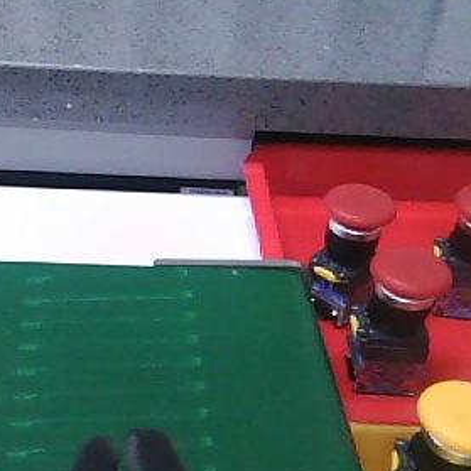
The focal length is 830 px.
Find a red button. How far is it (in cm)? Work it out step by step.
Position in the image: (357, 206)
Endpoints: (328, 207), (394, 207)
Size in pixels = 394 - 328 = 66 px
True size ≈ 3.5 cm
Distance = focal length · true size / size in pixels = 830 · 3.5 / 66 = 44.0 cm
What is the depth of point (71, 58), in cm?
53.6
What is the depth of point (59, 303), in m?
0.39
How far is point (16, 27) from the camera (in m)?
0.57
